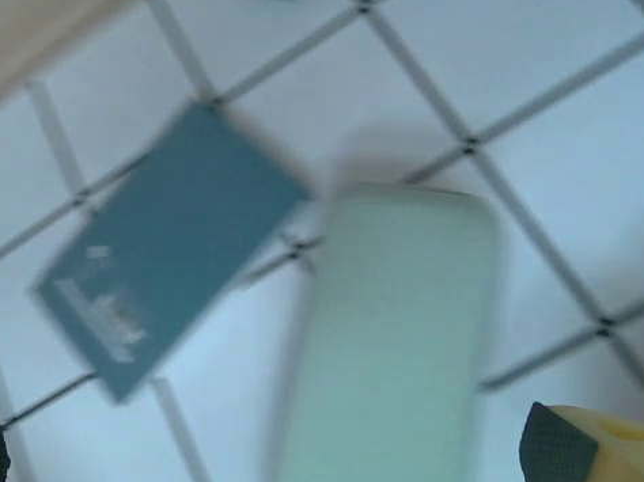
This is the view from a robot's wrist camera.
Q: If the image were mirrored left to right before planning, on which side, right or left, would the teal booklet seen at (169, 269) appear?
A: right
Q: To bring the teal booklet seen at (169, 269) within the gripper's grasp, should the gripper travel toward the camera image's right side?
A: no
